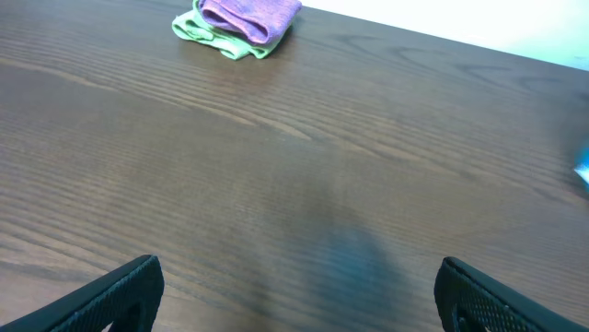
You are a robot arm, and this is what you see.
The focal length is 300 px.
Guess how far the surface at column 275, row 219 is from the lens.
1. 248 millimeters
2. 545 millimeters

1.

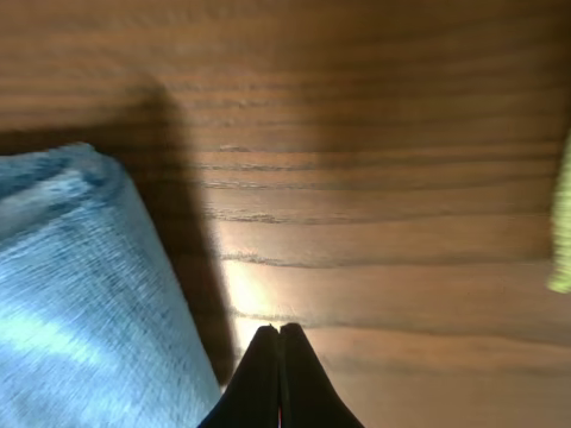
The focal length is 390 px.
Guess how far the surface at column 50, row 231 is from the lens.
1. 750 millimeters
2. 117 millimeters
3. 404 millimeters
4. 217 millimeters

2.

